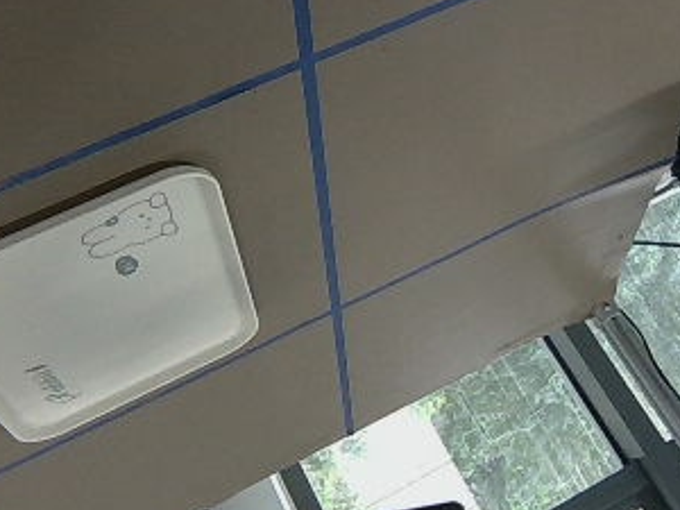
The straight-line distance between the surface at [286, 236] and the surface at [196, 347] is 16 cm.
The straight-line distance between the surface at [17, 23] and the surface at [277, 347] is 56 cm.
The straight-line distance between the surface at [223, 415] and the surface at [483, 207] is 36 cm.
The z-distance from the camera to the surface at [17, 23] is 55 cm.
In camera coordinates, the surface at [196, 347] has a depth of 96 cm.
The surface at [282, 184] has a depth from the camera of 80 cm.
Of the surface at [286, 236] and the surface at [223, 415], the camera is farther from the surface at [223, 415].
